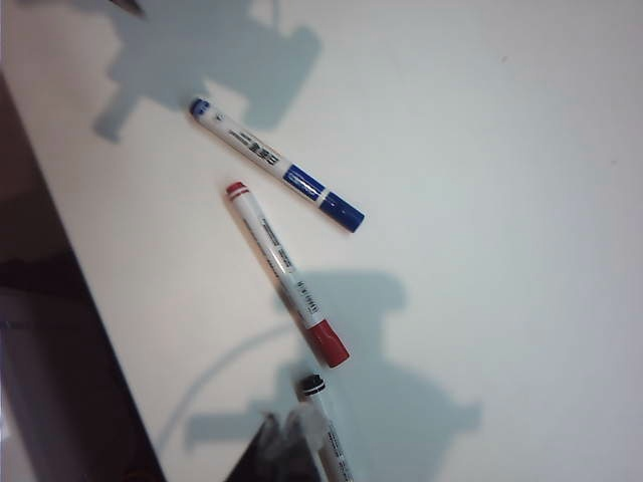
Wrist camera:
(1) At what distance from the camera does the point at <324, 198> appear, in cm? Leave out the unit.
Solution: 32.1
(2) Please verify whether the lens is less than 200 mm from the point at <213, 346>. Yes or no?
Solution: no
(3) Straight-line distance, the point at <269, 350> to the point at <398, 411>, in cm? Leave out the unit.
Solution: 10.0
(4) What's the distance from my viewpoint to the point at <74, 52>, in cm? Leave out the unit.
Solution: 32.6
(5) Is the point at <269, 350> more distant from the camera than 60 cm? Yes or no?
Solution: no
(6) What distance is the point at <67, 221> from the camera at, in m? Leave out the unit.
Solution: 0.314
